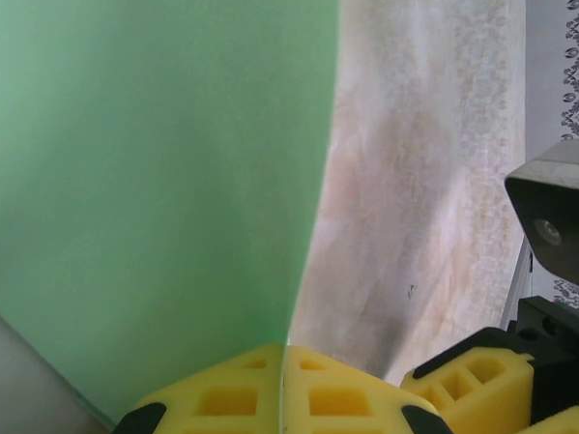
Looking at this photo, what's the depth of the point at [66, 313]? Approx. 0.064 m.
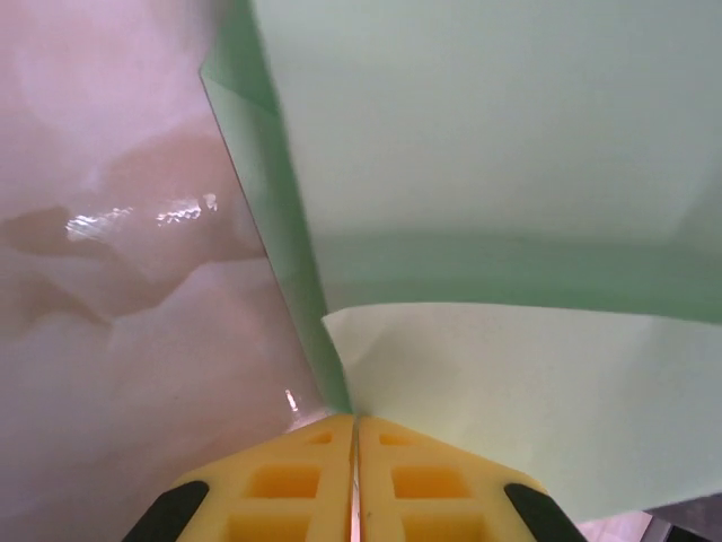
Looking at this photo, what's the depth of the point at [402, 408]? Approx. 0.096 m.
